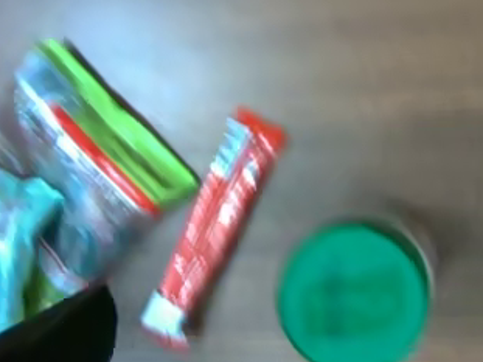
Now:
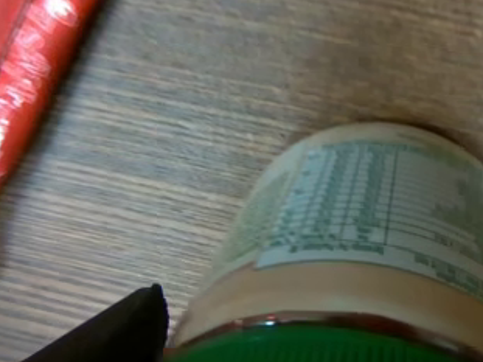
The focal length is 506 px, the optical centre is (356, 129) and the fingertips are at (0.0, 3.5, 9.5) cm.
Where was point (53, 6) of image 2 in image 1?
[245, 188]
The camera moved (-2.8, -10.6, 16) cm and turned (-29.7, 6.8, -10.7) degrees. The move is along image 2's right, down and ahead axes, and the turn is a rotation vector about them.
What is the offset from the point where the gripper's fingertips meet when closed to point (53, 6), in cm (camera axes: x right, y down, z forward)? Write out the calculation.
In image 1: (245, 188)
Lens distortion: small
With the camera's turn undone = (245, 188) rotated by (29.7, -6.8, 10.7) degrees = (182, -120)
Disparity in x = 182 - 53 = 129 px
Pixels from centre = 182 - 356 = -174 px
Depth = (focal length × move right - pixels from centre × move ahead) / disparity = (506 × (-2.8) - (-174) × 16) / 129 = (-1416.8 - (-2784)) / 129 = 1367.2 / 129 = 10.6 cm
Right of the camera = (x - centre x) × depth / focal length = (53 - 356) × 10.6 / 506 = -6.3 cm
Down from the camera = (y - centre y) × depth / focal length = (6 - 129) × 10.6 / 506 = -2.6 cm
From the fingertips = (right, down, depth) - fingertips = (-6.3, -2.6, 10.6) - (0.0, 3.5, 9.5) = (-6.3, -6.1, 1.1) cm
Between the fingers? no
